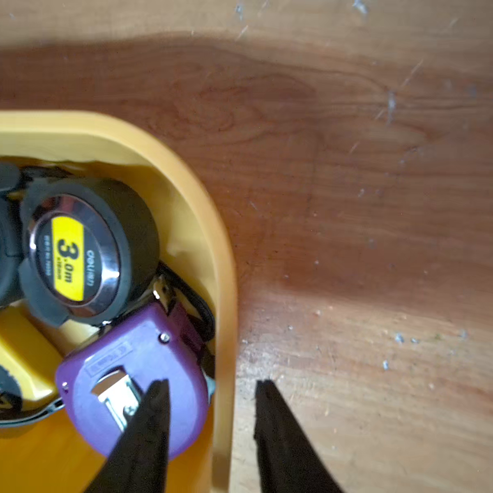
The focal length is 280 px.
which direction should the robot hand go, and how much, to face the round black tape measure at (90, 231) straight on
Left by 51 millimeters / up by 43 millimeters.
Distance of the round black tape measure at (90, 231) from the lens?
108 millimeters.
